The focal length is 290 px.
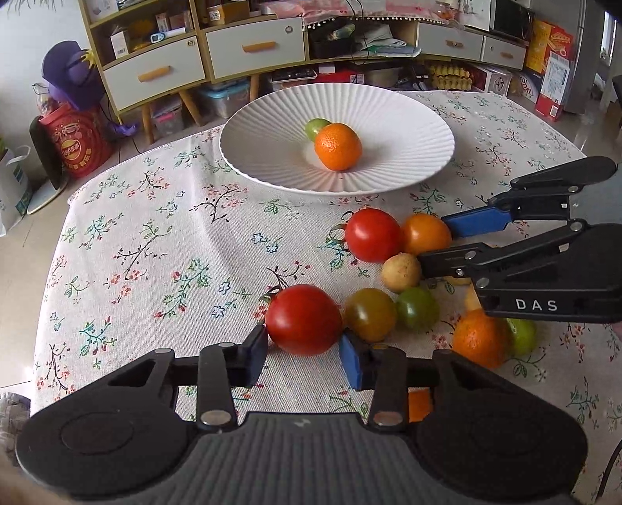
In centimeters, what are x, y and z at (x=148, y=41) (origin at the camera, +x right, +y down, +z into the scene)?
(-56.8, -76.6, 71.6)

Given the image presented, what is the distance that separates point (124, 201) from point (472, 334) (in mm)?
318

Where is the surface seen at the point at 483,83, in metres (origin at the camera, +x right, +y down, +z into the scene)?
(0.990, -0.980, 1.245)

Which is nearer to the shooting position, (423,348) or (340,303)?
(423,348)

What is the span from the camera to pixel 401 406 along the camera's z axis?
64 millimetres

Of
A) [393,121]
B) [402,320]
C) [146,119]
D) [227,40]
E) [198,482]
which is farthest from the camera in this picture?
[146,119]

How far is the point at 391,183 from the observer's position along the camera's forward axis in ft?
0.625

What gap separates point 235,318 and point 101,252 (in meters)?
0.154

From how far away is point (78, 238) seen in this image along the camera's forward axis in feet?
0.748

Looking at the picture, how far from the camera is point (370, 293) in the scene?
0.501ft

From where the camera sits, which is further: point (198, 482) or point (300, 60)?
point (300, 60)

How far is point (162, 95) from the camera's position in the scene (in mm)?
849

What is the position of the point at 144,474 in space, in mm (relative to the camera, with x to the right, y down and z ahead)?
(-29, 38, 33)

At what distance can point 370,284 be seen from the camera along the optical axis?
182 millimetres

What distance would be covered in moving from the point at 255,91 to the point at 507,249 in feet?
3.764

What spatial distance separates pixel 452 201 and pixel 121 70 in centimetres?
107.9

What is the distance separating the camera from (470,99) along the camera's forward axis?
1.271 ft

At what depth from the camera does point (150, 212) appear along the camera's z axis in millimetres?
239

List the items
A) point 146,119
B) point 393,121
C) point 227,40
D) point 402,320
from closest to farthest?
1. point 402,320
2. point 393,121
3. point 227,40
4. point 146,119

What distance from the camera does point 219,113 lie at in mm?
1054

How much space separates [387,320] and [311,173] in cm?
13.6

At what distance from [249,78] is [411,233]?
3.624 feet

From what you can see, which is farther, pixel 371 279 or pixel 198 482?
pixel 371 279
